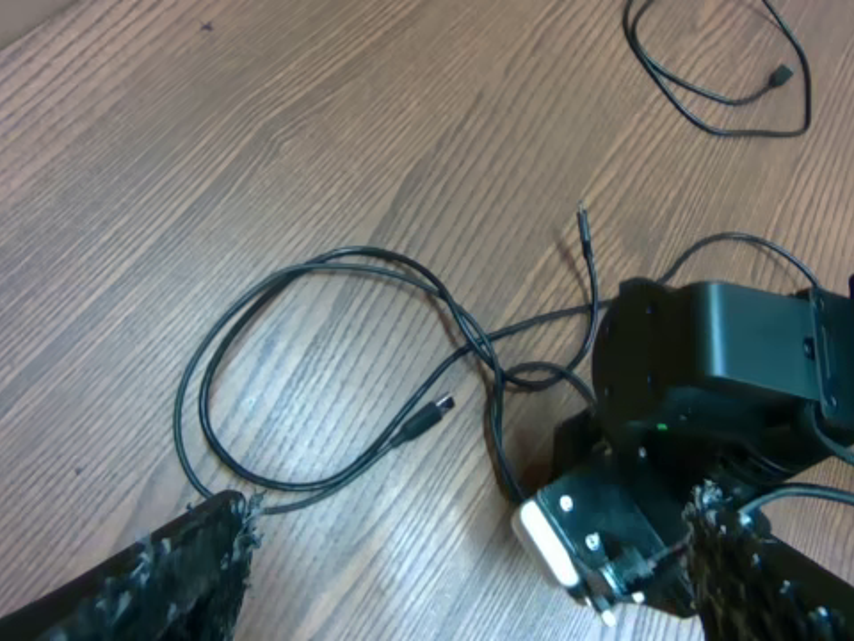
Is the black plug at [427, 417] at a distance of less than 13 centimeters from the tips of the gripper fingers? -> no
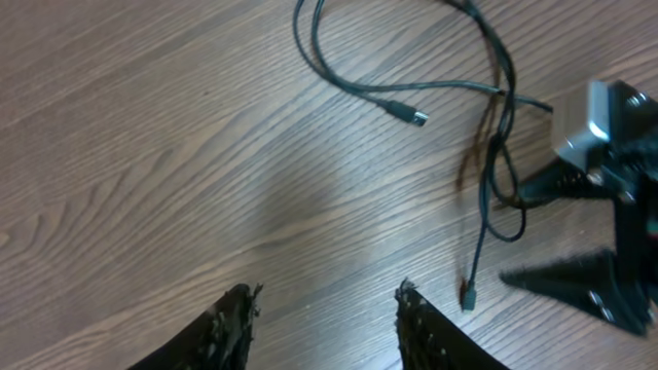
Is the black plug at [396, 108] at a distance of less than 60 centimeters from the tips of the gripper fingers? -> yes
